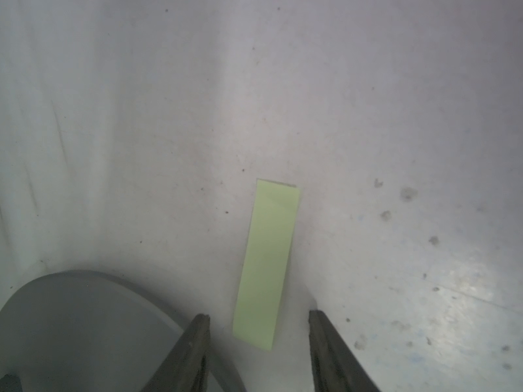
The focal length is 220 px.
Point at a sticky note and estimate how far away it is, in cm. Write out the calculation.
Location: (276, 202)
Edge pixels: (251, 343), (279, 184)
Size in pixels = sqrt((279 - 251)**2 + (343 - 184)**2) = 161 px
Actual size ~ 7.2 cm
Distance = focal length * actual size / size in pixels = 220 * 7.2 / 161 = 9.8 cm
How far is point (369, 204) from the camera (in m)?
0.086
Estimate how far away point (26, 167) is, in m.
0.136
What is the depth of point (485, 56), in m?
0.073
